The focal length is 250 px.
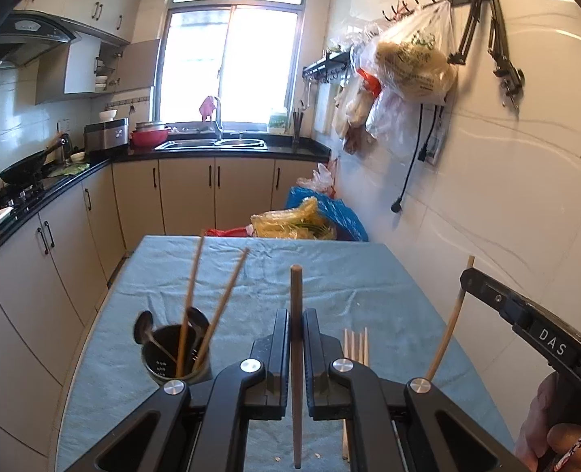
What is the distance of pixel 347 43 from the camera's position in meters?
0.813

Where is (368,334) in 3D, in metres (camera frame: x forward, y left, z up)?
(0.418, -0.144, -0.180)

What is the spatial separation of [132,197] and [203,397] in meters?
1.725

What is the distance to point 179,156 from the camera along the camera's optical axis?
1353mm

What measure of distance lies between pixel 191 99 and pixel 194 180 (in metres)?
0.900

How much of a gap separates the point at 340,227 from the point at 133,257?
0.794 metres

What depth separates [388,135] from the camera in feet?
2.360

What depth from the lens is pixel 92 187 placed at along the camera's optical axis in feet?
3.494

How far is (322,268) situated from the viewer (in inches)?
23.09

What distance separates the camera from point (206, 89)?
5.707ft

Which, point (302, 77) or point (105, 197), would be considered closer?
point (105, 197)

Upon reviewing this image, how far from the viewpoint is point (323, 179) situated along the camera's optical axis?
1331 millimetres

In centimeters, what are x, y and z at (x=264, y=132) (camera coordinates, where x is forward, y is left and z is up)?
(191.0, 21.2, 84.7)

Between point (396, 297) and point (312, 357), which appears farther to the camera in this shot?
point (396, 297)

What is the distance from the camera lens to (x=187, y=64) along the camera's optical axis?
1593mm

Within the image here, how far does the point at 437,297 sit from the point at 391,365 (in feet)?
1.173
